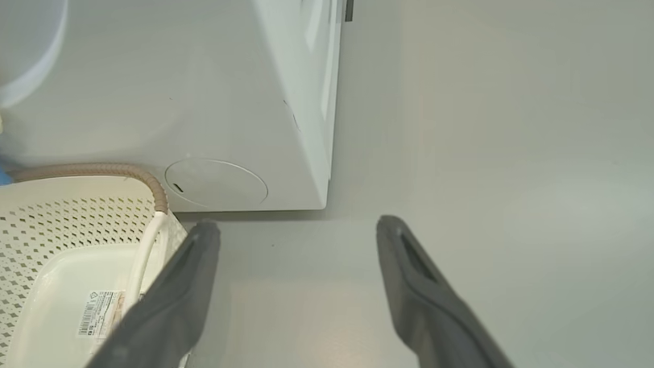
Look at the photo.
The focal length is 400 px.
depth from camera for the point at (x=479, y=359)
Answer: Approx. 2.7 inches.
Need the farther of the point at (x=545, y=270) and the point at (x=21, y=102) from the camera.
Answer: The point at (x=545, y=270).
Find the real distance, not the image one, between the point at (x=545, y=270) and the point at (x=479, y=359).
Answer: Approx. 15.7 inches.
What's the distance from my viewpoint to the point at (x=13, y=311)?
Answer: Approx. 17.9 inches.
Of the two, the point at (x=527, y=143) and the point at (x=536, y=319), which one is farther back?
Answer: The point at (x=527, y=143).
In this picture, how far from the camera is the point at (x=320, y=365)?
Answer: Approx. 15.4 inches.
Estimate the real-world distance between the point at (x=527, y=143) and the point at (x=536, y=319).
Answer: Approx. 8.3 inches.
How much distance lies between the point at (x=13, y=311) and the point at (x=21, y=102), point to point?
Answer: Approx. 11.7 inches.
